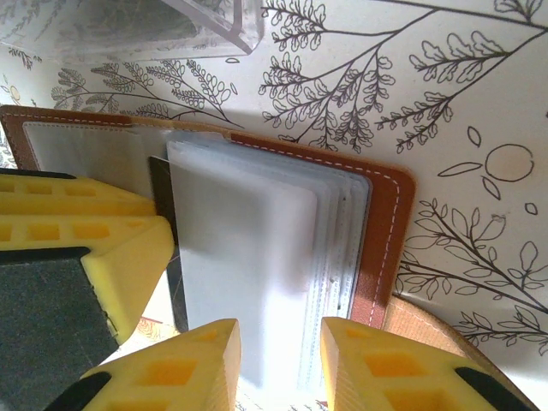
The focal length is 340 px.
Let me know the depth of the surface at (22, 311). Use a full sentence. Relative to the camera, the surface at (22, 311) sits at a depth of 3.2 in.
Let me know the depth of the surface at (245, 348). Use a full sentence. Relative to the camera, the surface at (245, 348) sits at a depth of 5.2 in.
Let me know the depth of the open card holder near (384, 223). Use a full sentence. Relative to the camera, the open card holder near (384, 223) sits at a depth of 3.7 in.
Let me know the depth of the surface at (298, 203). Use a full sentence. Relative to the camera, the surface at (298, 203) sits at a depth of 3.7 in.
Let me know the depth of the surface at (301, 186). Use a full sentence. Relative to the camera, the surface at (301, 186) sits at a depth of 3.6 in.
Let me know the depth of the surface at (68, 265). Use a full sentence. Relative to the camera, the surface at (68, 265) sits at a depth of 3.3 in.
